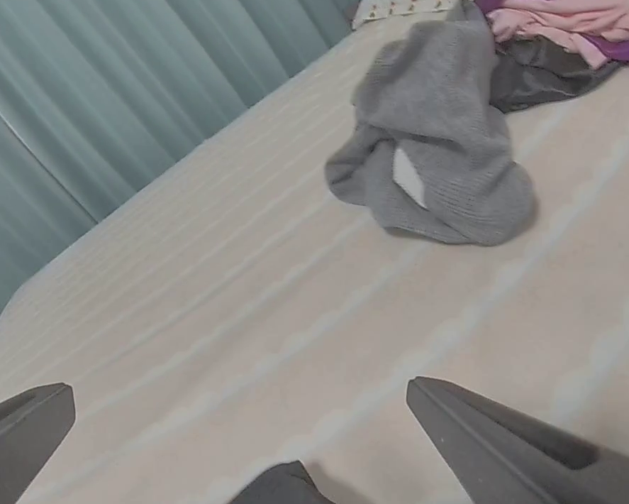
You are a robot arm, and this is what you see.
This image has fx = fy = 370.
Q: between pixel (x=313, y=488) and pixel (x=447, y=362) which is further from camera
A: pixel (x=447, y=362)
Q: between pixel (x=522, y=379) and pixel (x=23, y=260) which is further from camera
A: pixel (x=23, y=260)
Q: between pixel (x=366, y=131) and pixel (x=475, y=192) which is further from camera
A: pixel (x=366, y=131)
